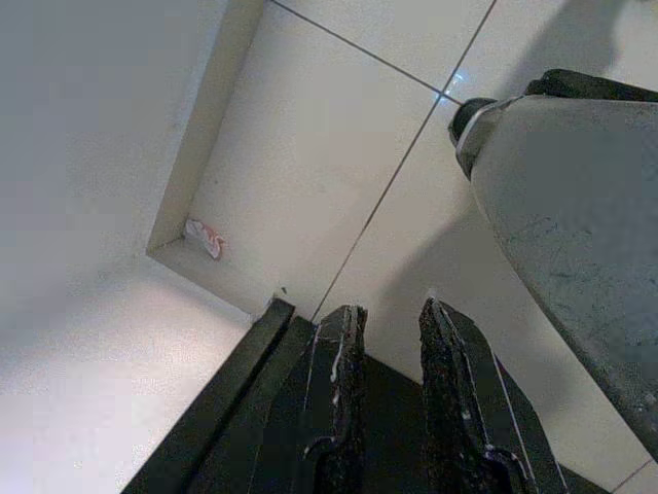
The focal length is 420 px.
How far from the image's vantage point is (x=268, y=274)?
27.16 inches

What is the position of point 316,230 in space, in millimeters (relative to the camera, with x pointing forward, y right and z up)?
(650, -24, 24)

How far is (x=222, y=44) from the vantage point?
1.715ft

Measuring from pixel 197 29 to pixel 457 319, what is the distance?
0.483 metres

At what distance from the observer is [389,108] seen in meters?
0.578

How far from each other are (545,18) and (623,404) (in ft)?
1.846

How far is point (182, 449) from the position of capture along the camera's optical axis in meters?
0.389

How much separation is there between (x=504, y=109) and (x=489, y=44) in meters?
0.378

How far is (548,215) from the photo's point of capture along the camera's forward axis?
11.2 cm

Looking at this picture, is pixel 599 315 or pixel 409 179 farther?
pixel 409 179

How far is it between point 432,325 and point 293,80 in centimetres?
56.8

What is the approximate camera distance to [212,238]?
2.270 ft

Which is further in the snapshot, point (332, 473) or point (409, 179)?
point (409, 179)

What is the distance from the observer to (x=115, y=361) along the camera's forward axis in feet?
1.487

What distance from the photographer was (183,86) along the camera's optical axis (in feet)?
1.619

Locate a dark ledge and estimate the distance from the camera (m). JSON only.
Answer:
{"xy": [228, 427], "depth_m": 0.446}

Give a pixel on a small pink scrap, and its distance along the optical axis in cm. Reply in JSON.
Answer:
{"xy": [204, 236], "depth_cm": 69.2}

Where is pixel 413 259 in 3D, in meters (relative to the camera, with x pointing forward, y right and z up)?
(0.636, 0.126, -0.022)

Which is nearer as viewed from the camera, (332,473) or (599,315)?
(332,473)
